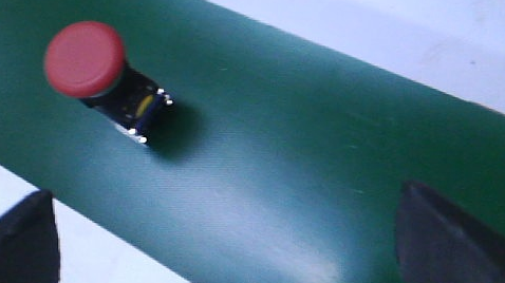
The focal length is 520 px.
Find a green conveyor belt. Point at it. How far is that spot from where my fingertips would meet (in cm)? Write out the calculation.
Where the fingertips would meet: at (237, 226), depth ~ 11.7 cm
Green conveyor belt: at (263, 193), depth ~ 27.0 cm
Ahead = object depth - fingertip depth = 27.0 - 11.7 = 15.3 cm
Right of the fingertips ~ 1.8 cm
Down from the fingertips ~ 2.5 cm
Distance = sqrt(ahead**2 + right**2 + down**2) = sqrt(15.3**2 + 1.8**2 + 2.5**2) = 15.6 cm
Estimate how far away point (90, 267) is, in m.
0.34
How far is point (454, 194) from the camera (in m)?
0.25
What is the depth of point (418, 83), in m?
0.28
